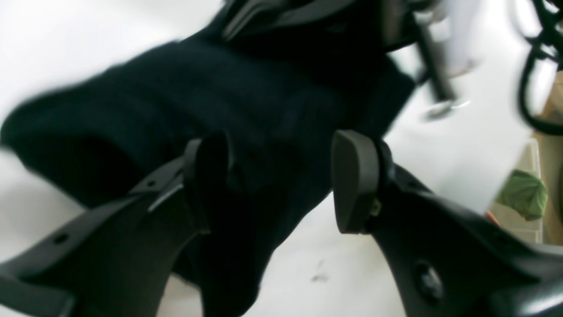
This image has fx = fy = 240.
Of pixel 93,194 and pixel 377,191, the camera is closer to pixel 377,191.
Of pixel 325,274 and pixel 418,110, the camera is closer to pixel 325,274.
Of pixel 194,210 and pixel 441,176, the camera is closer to pixel 194,210.
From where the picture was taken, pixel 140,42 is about 17.0 cm away.
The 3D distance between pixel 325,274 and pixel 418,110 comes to 19.6 cm.
